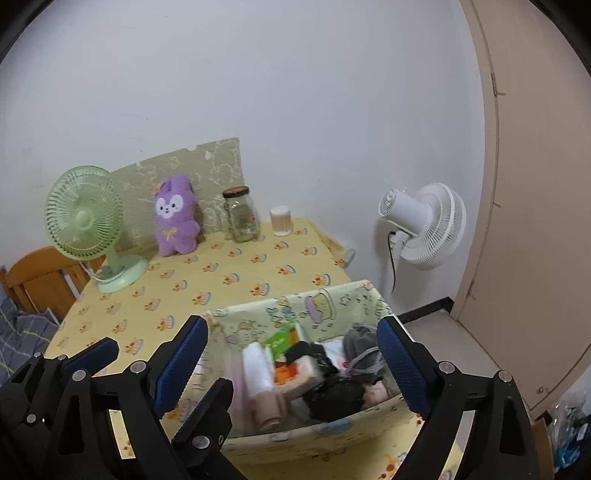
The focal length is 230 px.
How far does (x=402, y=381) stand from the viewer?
7.6 cm

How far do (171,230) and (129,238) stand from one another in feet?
0.782

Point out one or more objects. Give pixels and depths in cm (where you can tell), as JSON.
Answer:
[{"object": "white fan", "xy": [426, 223], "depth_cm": 62.5}, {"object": "grey drawstring pouch", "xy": [360, 342], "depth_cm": 19.9}, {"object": "wooden chair", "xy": [40, 276]}, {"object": "yellow patterned fabric bin", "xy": [293, 306], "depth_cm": 25.1}, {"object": "green pack", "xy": [284, 336], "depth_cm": 22.0}]

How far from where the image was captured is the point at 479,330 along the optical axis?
921 millimetres

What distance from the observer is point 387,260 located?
912 millimetres

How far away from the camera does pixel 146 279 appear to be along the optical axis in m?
0.489

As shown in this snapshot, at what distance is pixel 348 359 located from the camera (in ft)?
0.711

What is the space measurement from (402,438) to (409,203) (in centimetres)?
59.5

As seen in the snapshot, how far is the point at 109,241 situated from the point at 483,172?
56.73 inches

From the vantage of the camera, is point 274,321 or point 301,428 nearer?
point 301,428

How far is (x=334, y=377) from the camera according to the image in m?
0.189

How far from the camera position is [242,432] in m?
0.139

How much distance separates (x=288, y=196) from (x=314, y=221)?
12.5 cm

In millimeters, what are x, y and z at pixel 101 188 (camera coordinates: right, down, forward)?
(-414, -121, 362)

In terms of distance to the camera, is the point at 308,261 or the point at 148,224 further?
the point at 148,224

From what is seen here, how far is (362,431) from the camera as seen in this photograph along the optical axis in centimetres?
13.4

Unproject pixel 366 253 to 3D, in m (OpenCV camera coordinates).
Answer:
(0.276, 0.048, 0.872)

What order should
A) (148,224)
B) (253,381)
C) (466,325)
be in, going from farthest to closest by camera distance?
1. (466,325)
2. (148,224)
3. (253,381)
